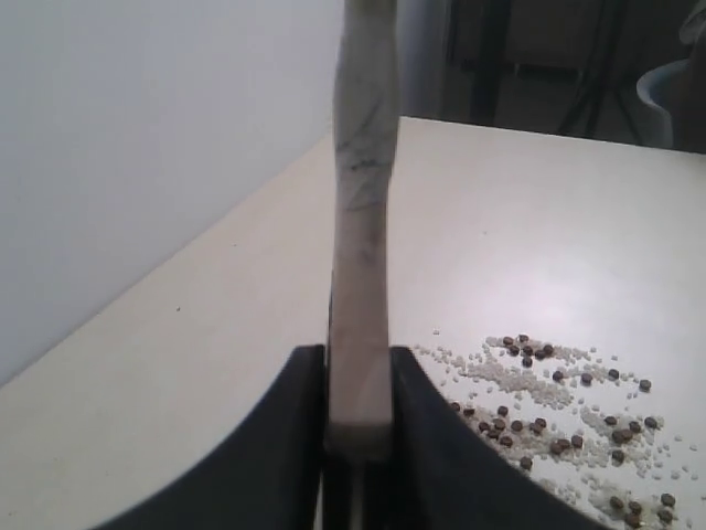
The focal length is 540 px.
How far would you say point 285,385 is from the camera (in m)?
0.10

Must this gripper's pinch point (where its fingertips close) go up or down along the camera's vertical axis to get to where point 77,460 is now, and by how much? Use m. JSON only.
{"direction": "down", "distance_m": 0.108}

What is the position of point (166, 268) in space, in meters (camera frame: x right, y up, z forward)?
(-0.183, -0.029, 0.542)

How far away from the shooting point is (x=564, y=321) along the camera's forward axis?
47.5cm

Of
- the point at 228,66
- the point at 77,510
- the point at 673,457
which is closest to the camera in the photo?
the point at 77,510

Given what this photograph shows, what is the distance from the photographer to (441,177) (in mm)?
742

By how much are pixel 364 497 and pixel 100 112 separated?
0.43 metres

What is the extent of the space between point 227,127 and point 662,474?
50.5 centimetres

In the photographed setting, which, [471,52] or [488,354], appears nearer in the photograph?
[488,354]

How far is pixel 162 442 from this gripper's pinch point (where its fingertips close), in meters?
0.29

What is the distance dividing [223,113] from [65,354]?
29.3 cm

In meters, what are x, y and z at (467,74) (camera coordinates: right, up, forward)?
(0.405, 0.575, 1.897)

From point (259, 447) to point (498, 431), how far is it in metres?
0.33

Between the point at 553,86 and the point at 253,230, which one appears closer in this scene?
the point at 253,230

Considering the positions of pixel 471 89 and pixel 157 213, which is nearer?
pixel 157 213

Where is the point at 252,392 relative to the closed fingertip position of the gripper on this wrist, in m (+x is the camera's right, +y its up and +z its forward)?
(-0.074, -0.080, 0.280)

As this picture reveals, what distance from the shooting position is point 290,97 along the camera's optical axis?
731mm

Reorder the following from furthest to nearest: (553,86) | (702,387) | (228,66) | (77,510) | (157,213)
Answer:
1. (553,86)
2. (228,66)
3. (157,213)
4. (702,387)
5. (77,510)

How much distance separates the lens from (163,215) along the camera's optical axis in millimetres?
538

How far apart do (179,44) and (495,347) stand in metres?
0.39

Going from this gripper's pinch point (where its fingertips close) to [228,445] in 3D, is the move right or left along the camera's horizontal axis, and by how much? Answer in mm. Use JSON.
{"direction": "left", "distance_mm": 19}

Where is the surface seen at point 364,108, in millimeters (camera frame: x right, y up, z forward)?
(3, 26, 108)

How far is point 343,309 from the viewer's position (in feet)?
0.32

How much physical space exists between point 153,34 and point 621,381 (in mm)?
474

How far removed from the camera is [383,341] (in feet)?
0.31

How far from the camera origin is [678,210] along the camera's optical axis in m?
0.66

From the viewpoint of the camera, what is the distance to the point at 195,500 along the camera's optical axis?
6.3 cm
